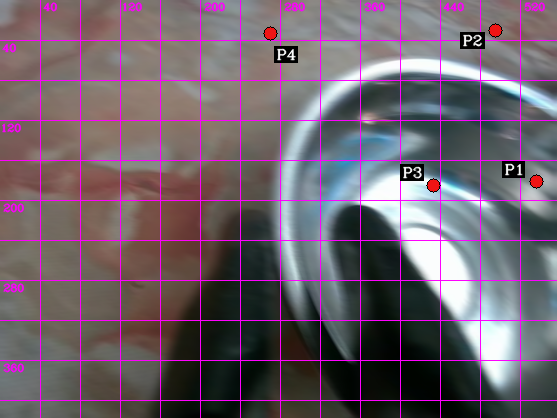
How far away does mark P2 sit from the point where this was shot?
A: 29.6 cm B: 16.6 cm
A
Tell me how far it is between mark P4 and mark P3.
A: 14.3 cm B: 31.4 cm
A
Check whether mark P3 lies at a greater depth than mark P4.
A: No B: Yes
A
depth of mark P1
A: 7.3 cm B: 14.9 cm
B
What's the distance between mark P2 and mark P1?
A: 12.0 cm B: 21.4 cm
B
